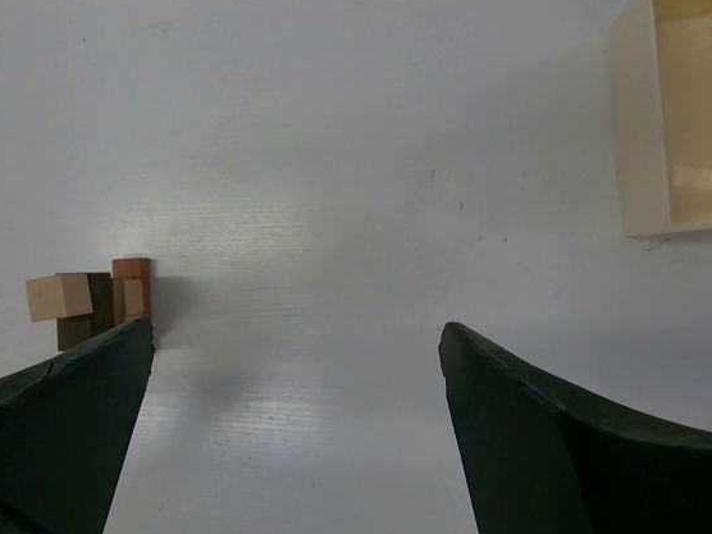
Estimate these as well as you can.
- Which way across the photo must the tan cube located at column 55, row 297 be dragged so that it reaches the pale wooden box located at column 653, row 99? Select right or left.
(A) left
(B) right
- B
- Toward the tan cube located at column 55, row 297 in the image: is the pale wooden box located at column 653, row 99 moved up or down?
(A) down
(B) up
- A
